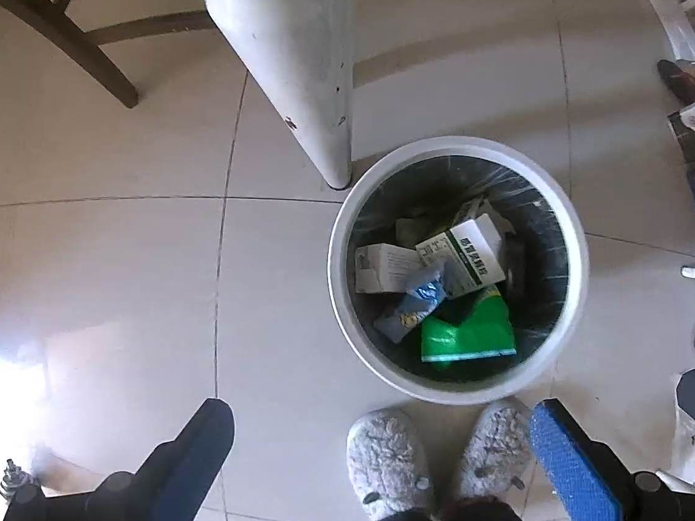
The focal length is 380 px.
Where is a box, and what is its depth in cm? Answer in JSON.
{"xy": [385, 266], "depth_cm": 35.0}
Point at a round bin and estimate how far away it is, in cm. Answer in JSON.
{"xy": [436, 174], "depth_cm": 36.6}
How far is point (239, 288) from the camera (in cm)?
57.1
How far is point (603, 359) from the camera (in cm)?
61.2
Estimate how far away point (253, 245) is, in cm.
56.9
